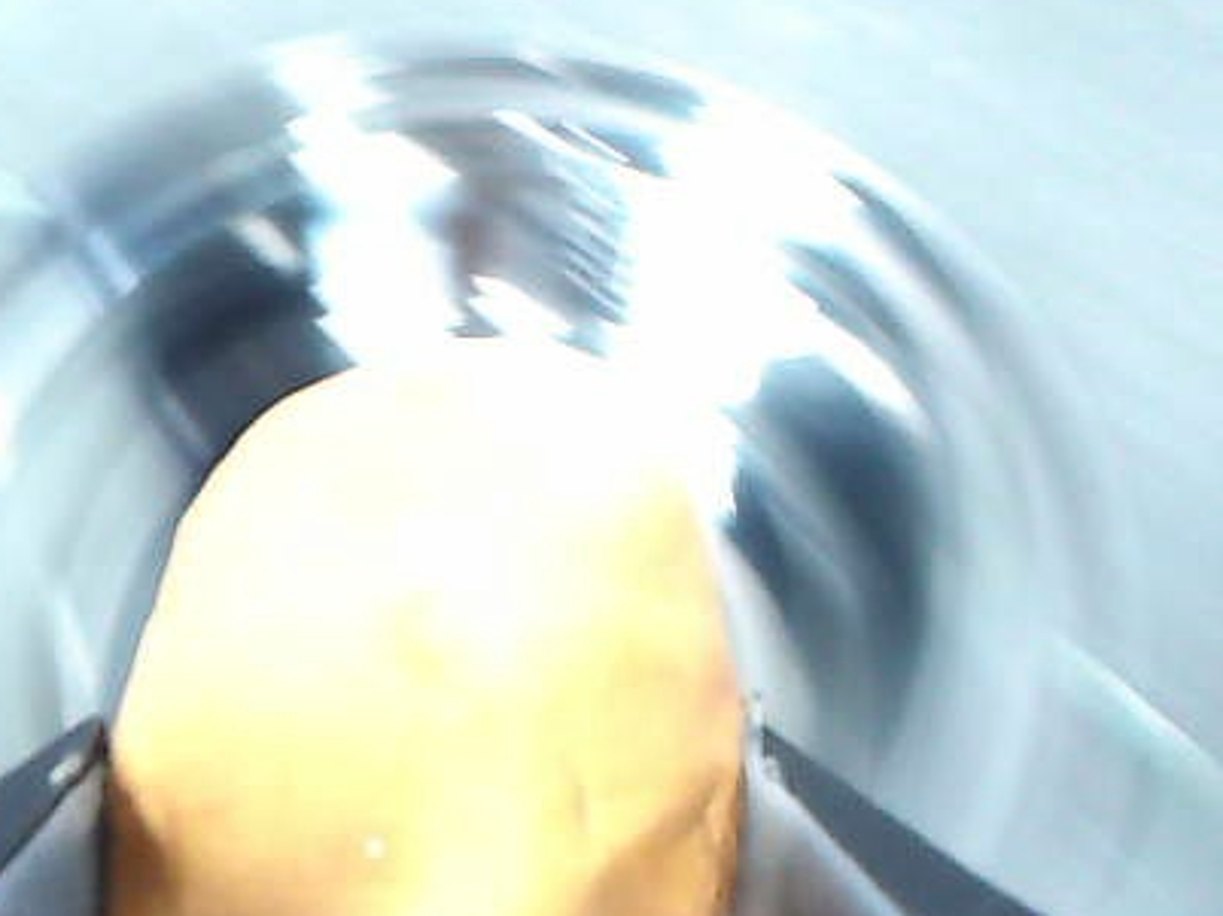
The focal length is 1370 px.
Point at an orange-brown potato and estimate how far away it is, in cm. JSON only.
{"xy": [427, 753], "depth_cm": 10.6}
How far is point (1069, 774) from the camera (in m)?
0.382
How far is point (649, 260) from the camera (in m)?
0.315
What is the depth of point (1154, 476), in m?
0.411
